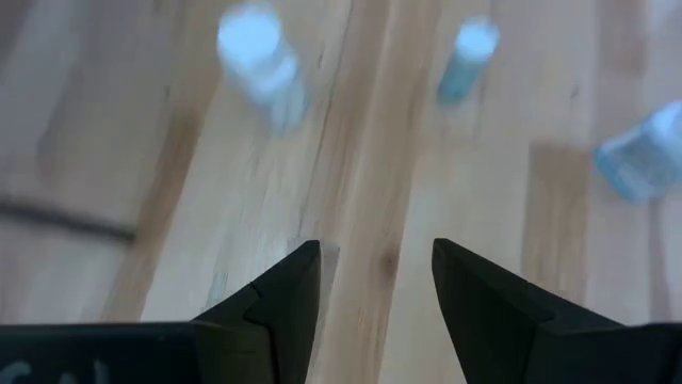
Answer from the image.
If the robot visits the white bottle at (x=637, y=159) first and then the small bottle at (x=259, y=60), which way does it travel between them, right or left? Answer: Left.
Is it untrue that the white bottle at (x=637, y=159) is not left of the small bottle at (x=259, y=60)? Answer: No.
